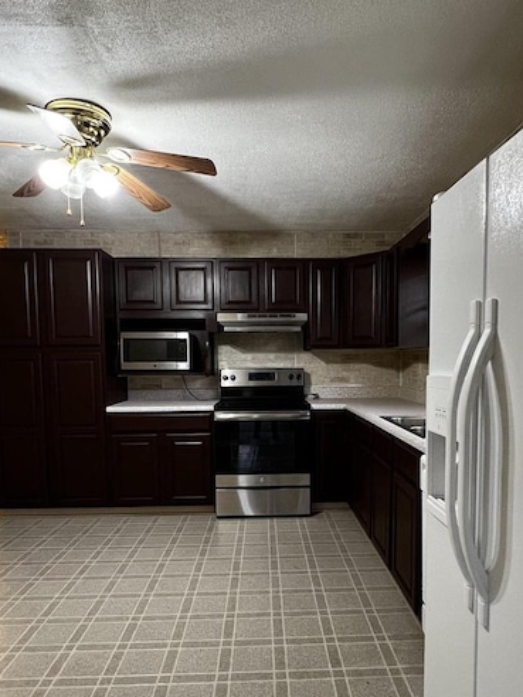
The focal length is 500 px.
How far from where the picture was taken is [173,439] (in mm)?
4147

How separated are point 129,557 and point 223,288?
7.81ft

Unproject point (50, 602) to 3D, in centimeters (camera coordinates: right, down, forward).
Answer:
(-116, 142, 262)

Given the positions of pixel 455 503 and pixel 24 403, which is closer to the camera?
pixel 455 503

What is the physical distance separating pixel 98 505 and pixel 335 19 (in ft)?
12.3

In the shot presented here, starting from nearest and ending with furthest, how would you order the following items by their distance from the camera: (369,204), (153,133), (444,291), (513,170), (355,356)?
(513,170) < (444,291) < (153,133) < (369,204) < (355,356)

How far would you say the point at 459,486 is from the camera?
1.07m

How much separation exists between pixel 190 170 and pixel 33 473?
2988mm

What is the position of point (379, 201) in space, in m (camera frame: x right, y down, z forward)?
(0.92, -1.10, 3.97)

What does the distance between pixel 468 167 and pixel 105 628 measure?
133 inches

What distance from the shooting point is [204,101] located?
2471mm

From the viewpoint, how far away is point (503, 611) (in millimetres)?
958

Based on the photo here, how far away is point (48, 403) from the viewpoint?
4.20 metres

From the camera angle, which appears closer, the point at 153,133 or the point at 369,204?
the point at 153,133

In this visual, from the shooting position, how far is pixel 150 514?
415cm

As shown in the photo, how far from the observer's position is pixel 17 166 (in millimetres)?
3248

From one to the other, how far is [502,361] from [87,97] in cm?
225

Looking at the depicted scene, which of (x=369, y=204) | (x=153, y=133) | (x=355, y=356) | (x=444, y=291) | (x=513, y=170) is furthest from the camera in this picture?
(x=355, y=356)

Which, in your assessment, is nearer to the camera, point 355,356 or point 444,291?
point 444,291

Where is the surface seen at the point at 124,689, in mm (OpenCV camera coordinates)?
(-552, 1376, 1860)

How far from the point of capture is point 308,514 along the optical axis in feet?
13.0

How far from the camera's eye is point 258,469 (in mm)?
3969

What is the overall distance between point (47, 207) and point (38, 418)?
171cm
